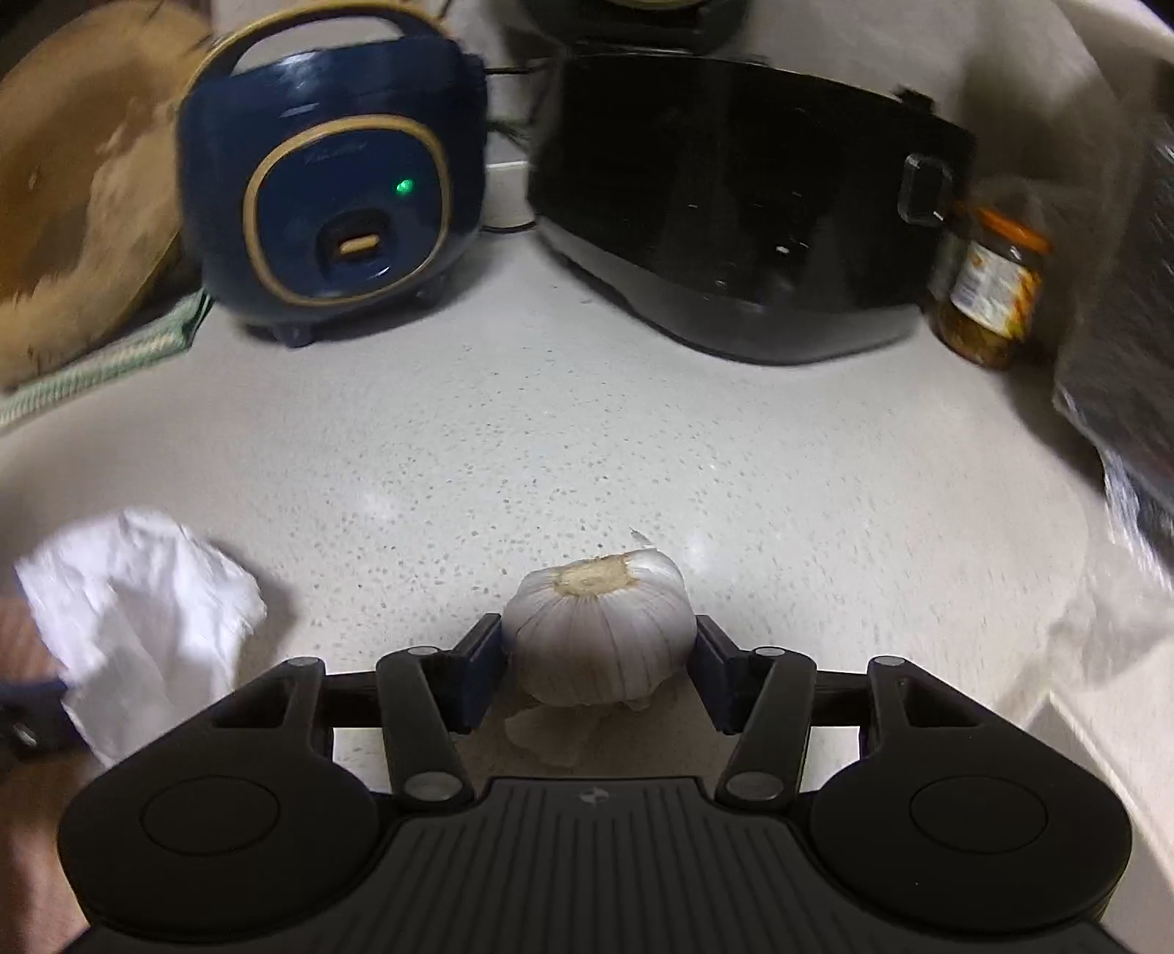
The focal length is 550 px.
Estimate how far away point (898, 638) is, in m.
0.183
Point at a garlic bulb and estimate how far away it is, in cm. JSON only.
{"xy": [601, 630], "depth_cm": 12.2}
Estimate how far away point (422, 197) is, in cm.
27.1
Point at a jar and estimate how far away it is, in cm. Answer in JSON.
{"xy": [984, 319], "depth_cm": 32.4}
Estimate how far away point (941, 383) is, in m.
0.327
